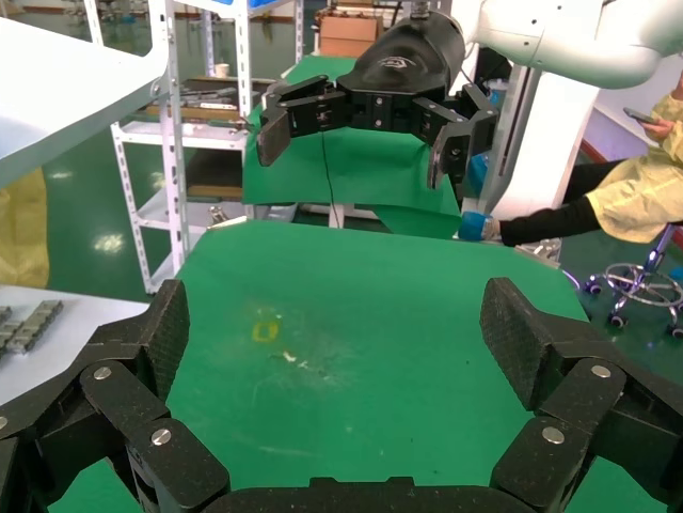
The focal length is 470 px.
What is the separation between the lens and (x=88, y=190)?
7.656 feet

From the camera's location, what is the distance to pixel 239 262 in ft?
2.278

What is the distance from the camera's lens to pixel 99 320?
70.4 centimetres

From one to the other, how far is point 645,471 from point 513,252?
0.732m

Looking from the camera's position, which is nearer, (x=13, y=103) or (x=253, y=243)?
(x=13, y=103)

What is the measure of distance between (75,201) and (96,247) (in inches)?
18.46

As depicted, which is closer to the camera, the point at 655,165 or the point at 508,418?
the point at 508,418

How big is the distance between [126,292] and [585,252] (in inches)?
84.65

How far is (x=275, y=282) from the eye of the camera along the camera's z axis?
0.664m

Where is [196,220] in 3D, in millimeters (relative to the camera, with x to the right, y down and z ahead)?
(-526, -129, 1646)

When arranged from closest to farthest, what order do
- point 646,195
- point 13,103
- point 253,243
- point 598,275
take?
1. point 13,103
2. point 253,243
3. point 646,195
4. point 598,275

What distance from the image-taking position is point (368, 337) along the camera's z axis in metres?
0.591

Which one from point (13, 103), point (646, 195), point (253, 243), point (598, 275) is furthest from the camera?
point (598, 275)

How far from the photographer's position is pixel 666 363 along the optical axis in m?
1.792

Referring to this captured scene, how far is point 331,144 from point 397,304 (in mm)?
802

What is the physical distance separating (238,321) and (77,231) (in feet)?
5.920

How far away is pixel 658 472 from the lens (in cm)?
10.4

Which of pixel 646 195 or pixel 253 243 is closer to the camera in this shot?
pixel 253 243

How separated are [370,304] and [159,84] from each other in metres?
0.392

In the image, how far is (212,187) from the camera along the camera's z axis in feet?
5.714

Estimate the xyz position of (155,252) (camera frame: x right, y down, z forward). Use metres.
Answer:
(-0.786, -0.016, 1.895)

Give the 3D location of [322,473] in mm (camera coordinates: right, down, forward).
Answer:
(-18, 202, 428)

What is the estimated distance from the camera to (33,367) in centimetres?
60.8
